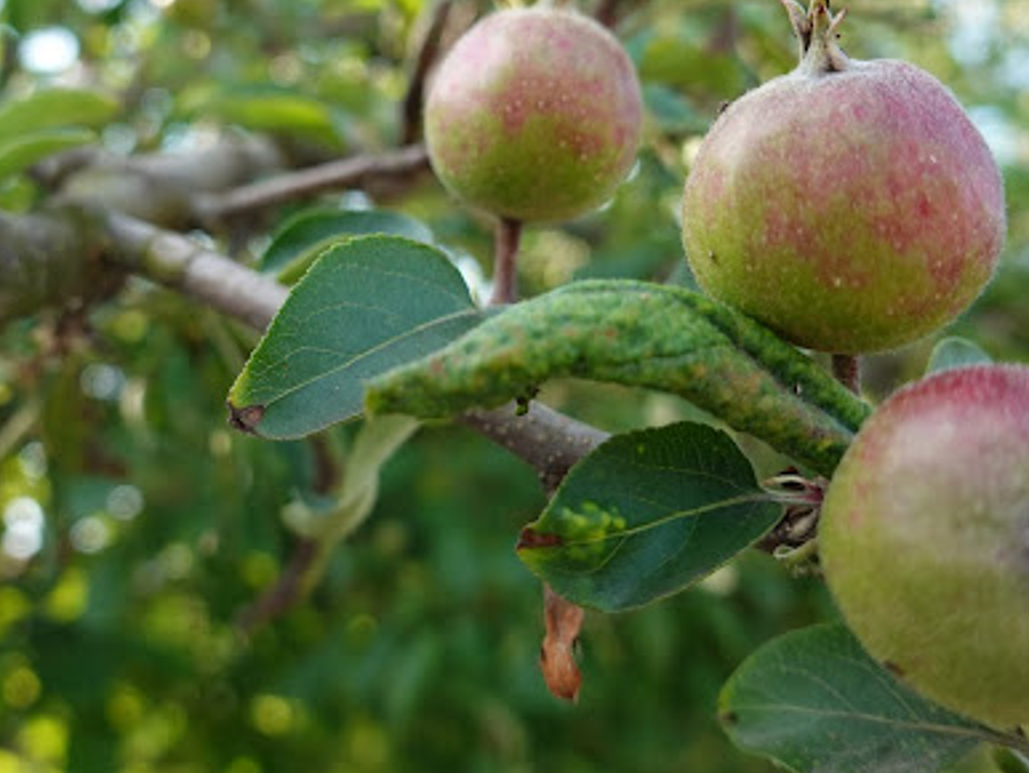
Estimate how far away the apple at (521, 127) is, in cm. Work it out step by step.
Endpoints: (423, 113), (644, 115)
Actual span ≈ 2.6 cm
Apparent span = √((644 − 423)² + (115 − 113)²) = 221 px
Focal length ≈ 1730 px
Distance = focal length × actual span / apparent span = 1730 × 2.6 / 221 = 20.4 cm
